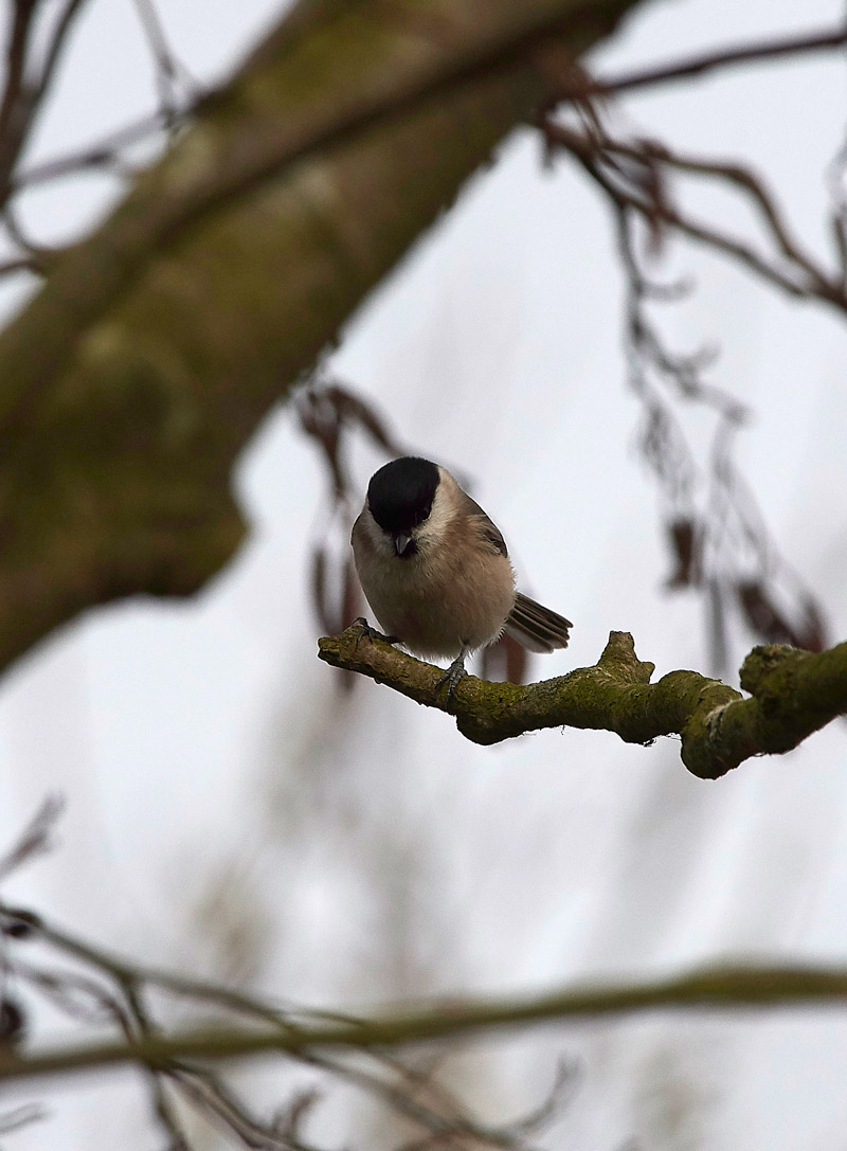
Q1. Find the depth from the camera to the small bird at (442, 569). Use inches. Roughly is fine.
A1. 23in.

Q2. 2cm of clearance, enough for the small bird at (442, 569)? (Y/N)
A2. N.

